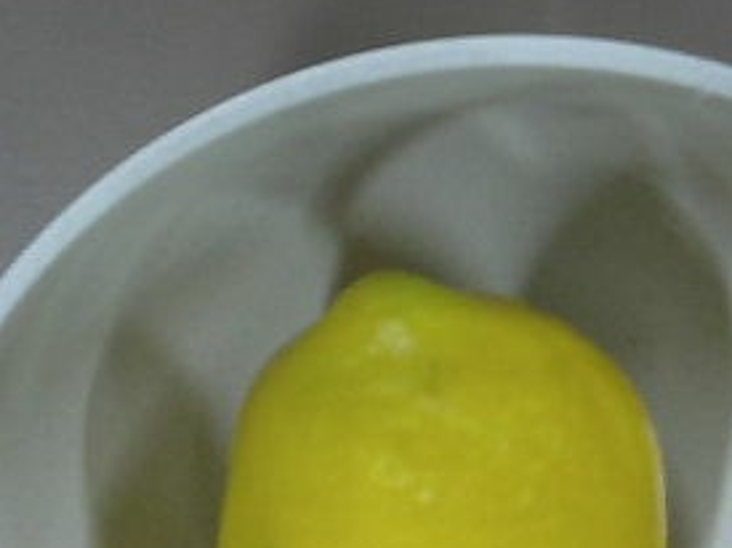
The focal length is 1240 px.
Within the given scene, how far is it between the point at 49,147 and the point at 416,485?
94 millimetres

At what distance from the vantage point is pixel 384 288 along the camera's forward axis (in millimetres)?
171

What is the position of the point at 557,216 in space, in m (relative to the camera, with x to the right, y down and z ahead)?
(0.032, -0.010, 0.206)

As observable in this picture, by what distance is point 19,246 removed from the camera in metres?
0.22

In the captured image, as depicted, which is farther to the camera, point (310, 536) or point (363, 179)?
point (363, 179)

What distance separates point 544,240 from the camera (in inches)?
8.17

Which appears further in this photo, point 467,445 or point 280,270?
point 280,270

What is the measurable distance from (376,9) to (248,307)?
0.06 m

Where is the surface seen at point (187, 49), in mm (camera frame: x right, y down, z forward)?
(-30, -38, 206)

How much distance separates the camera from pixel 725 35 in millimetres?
199

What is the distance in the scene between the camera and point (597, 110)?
199 mm

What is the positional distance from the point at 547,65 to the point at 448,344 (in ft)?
0.15

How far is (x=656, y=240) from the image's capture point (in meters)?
0.20

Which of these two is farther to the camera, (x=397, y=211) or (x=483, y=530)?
(x=397, y=211)

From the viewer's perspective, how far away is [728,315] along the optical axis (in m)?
0.21

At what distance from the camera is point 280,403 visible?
16.9 centimetres

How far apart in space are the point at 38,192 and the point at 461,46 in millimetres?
108

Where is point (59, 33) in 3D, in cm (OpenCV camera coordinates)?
(-5.2, -4.1, 20.7)

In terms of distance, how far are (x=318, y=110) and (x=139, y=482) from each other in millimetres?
83

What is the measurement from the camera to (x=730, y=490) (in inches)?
8.28

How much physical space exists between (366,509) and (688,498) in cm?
7.8
